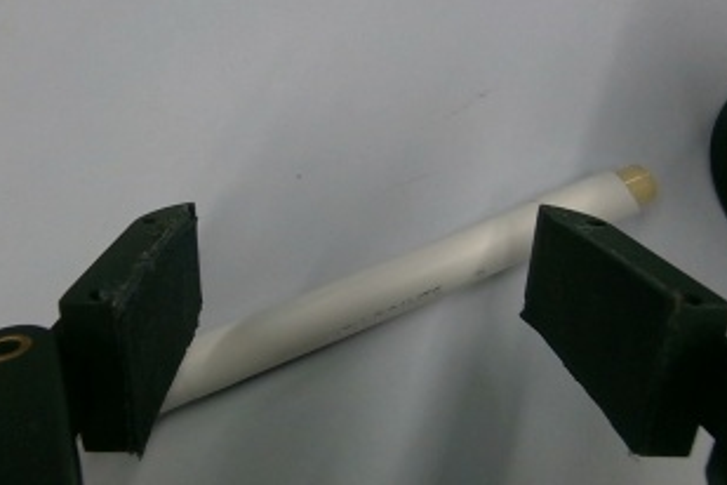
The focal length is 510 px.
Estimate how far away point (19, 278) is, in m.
0.138
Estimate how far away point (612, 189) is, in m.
0.120
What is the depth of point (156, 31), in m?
0.176
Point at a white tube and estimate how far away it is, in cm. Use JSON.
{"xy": [252, 344], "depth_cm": 11.4}
